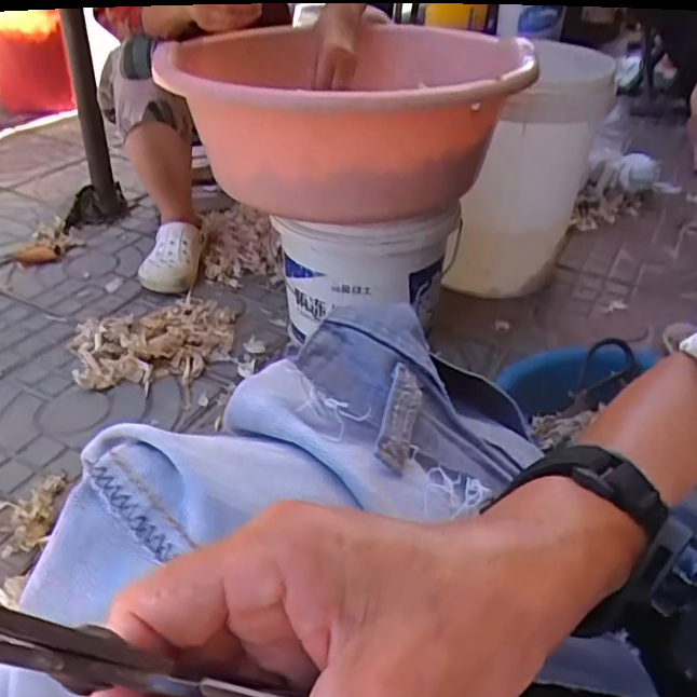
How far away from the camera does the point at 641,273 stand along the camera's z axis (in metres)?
1.139

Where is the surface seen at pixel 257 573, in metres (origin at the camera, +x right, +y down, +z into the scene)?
(-0.022, 0.055, 0.154)

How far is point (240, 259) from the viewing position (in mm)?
1123

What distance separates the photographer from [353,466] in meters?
0.238

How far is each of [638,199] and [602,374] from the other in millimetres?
707

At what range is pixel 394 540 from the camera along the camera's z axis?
6.40 inches

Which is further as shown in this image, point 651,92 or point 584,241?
point 651,92

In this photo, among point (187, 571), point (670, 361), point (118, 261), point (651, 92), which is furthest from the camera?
point (651, 92)

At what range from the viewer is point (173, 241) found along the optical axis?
107.9cm

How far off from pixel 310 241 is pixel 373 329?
1.626ft

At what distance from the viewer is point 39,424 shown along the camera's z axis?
82.7 centimetres

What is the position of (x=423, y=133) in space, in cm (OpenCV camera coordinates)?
(8.2, -23.5, 68.5)

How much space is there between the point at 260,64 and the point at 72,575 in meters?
0.756

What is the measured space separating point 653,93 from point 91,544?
6.562 ft

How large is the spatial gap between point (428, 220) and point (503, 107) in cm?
16.9

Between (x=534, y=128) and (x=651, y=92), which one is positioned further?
(x=651, y=92)

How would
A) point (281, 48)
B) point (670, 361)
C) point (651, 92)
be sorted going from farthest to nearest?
point (651, 92) > point (281, 48) > point (670, 361)

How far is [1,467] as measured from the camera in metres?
0.771

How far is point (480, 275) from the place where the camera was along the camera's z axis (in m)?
1.008

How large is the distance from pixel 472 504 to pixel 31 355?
0.856m

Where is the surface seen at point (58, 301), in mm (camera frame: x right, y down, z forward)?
(-481, -78, 1043)

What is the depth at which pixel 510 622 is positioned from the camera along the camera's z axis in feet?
0.512

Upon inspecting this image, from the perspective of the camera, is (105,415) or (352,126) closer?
(352,126)
